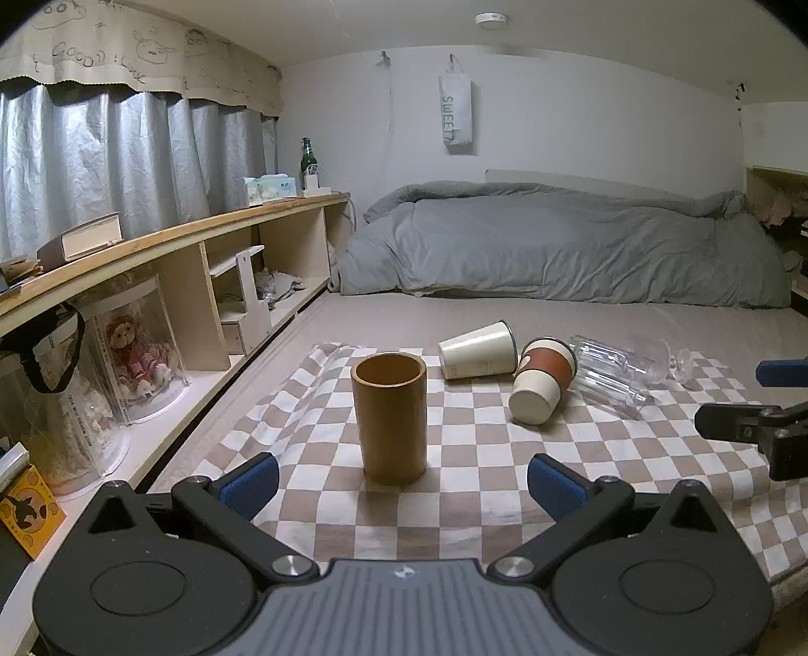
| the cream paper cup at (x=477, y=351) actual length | 0.113 m |
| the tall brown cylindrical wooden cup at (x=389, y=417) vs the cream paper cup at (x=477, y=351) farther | the cream paper cup |
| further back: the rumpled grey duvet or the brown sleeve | the rumpled grey duvet |
